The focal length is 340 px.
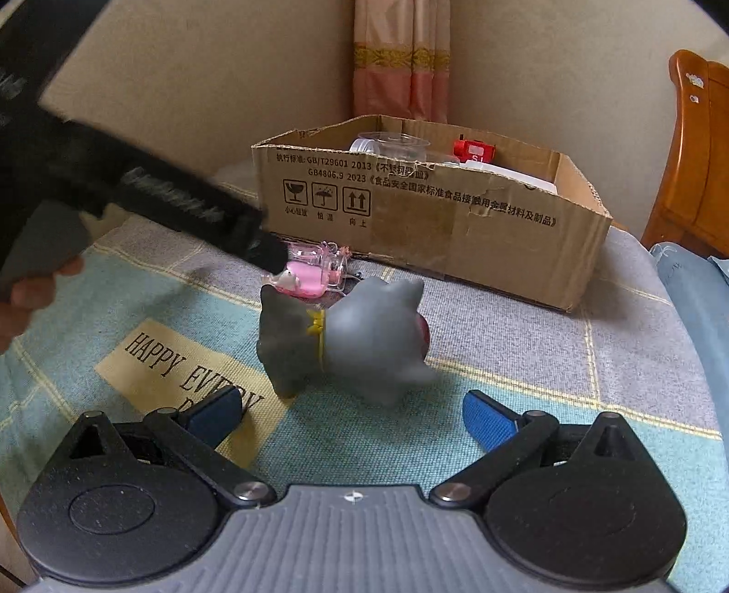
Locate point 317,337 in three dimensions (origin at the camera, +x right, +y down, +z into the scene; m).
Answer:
(-0.018, 0.015, 0.128)

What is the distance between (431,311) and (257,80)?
52.3 centimetres

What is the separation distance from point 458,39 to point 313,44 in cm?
50.7

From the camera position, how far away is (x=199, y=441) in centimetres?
7.0

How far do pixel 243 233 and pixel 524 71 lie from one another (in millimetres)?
1046

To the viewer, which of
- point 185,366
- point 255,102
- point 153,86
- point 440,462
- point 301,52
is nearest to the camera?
point 440,462

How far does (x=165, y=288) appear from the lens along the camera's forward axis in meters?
0.21

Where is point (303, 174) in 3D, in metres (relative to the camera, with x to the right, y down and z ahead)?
(-0.042, -0.084, 0.223)

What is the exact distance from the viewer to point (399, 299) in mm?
131

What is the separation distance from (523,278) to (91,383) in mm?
268

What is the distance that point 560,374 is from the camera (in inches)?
6.52

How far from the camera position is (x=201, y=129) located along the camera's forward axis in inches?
16.57

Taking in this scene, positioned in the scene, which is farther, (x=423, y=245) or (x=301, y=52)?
(x=301, y=52)

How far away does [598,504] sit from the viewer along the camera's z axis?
0.04m

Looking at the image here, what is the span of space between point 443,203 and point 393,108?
638 millimetres

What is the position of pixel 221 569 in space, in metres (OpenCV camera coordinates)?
(-0.020, 0.038, 0.034)

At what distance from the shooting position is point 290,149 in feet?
0.70

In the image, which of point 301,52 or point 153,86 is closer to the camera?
point 153,86

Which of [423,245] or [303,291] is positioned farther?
[423,245]

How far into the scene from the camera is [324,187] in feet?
0.73

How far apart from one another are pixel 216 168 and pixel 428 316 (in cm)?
44.4

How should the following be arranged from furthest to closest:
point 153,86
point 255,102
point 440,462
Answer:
point 255,102 → point 153,86 → point 440,462

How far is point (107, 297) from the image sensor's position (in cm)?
20.0
